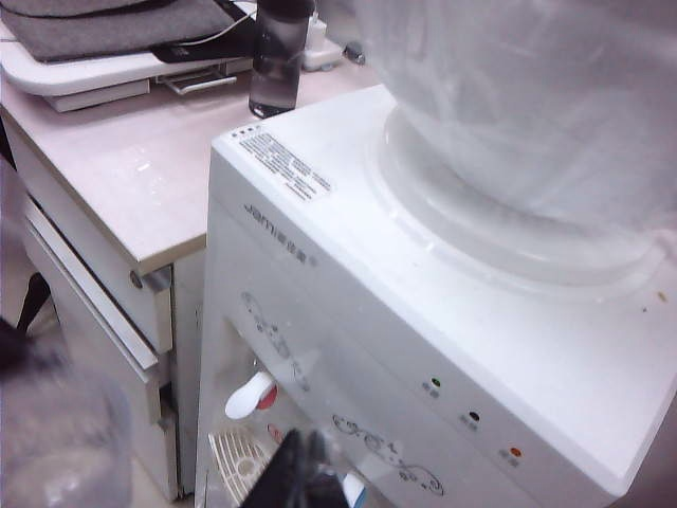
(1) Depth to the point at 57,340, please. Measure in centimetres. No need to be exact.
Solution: Approx. 119 cm
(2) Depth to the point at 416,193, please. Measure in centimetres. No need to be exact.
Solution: Approx. 29 cm
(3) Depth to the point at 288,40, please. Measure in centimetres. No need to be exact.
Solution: Approx. 66 cm
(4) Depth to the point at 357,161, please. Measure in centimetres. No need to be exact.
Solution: Approx. 33 cm
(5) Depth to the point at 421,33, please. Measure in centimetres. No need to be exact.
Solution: Approx. 21 cm
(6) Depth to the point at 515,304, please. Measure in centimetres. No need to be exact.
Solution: Approx. 26 cm
